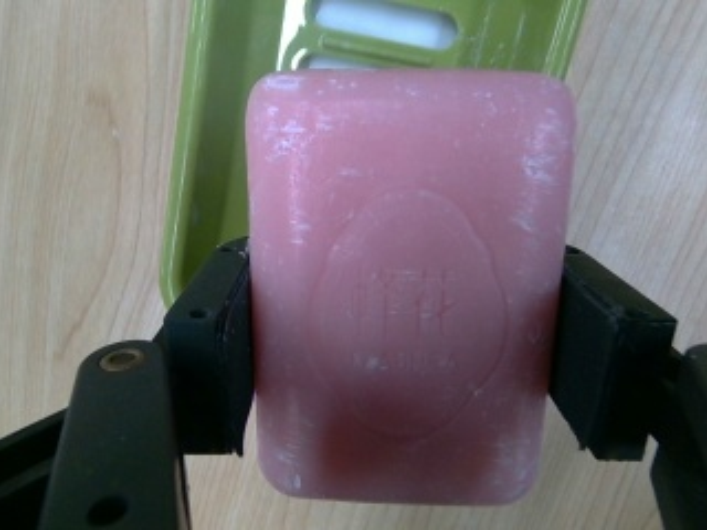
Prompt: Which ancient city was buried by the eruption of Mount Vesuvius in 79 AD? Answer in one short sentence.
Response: The Roman city of Pompeii was buried by that eruption, along with nearby towns such as Herculaneum.

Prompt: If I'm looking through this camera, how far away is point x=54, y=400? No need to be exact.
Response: 18 cm

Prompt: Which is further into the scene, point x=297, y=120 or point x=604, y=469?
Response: point x=604, y=469

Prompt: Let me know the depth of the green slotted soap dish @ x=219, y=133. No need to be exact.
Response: 15 cm

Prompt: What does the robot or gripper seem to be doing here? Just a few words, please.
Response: Gripping a bar of soap

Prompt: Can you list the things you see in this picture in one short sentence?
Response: I see a pink bar of soap, a green slotted dish, black gripper fingers and a light wood-grain surface.

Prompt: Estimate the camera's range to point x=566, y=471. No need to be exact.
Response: 18 cm

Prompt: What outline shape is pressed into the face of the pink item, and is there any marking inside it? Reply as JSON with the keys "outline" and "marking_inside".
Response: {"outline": "oval", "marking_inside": true}

